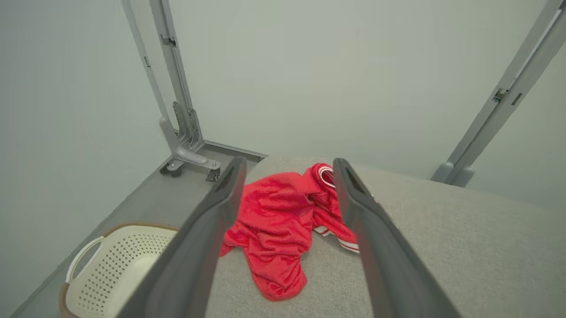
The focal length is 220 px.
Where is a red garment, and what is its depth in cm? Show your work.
Location: (289, 201)
Endpoints: (264, 178), (302, 288)
Span in pixels = sqrt((302 - 264)^2 + (288 - 178)^2) = 116 px
True span ≈ 17.0 cm
Distance = focal length * true span / span in pixels = 220 * 17.0 / 116 = 32.2 cm
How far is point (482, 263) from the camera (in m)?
0.314
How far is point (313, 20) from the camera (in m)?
0.580
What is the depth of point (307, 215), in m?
0.338
